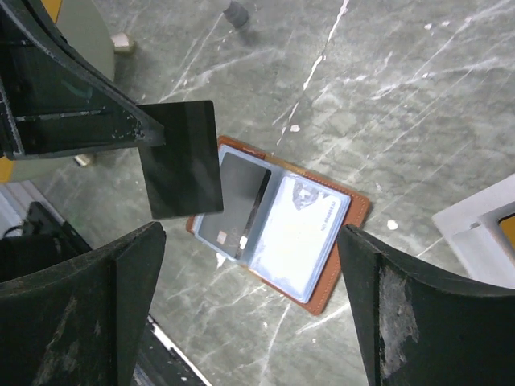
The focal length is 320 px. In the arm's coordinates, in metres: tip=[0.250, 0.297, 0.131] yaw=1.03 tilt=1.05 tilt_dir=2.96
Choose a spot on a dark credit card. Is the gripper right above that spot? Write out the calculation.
Dark credit card: at (245, 178)
Spot straight below the gripper: (338, 220)
Offset right in the image ≈ -0.079 m
Offset up in the image ≈ 0.036 m
Image right, in the arm's axes = (cos(yaw), sin(yaw)) = (cos(1.03), sin(1.03)) = (0.515, 0.857)
Image up, in the arm's axes = (-sin(yaw), cos(yaw)) = (-0.857, 0.515)
Move = offset right × image right + offset up × image up = -0.079 × (0.515, 0.857) + 0.036 × (-0.857, 0.515) = (-0.072, -0.049) m
Goal = tip + move = (0.250, 0.297) + (-0.072, -0.049) = (0.178, 0.248) m
Distance to move = √((-0.072)² + (-0.049)²) = 0.087 m
Lined up (within 0.02 m)? 0.087 ≥ 0.02, so no
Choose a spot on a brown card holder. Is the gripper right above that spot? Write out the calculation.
Brown card holder: at (360, 204)
Spot straight below the gripper: (338, 220)
Offset right in the image ≈ 0.018 m
Offset up in the image ≈ 0.012 m
Image right, in the arm's axes = (cos(yaw), sin(yaw)) = (cos(1.03), sin(1.03)) = (0.515, 0.857)
Image up, in the arm's axes = (-sin(yaw), cos(yaw)) = (-0.857, 0.515)
Move = offset right × image right + offset up × image up = 0.018 × (0.515, 0.857) + 0.012 × (-0.857, 0.515) = (-0.001, 0.022) m
Goal = tip + move = (0.250, 0.297) + (-0.001, 0.022) = (0.249, 0.319) m
Distance to move = √((-0.001)² + 0.022²) = 0.022 m
Lined up (within 0.02 m)? 0.022 ≥ 0.02, so no
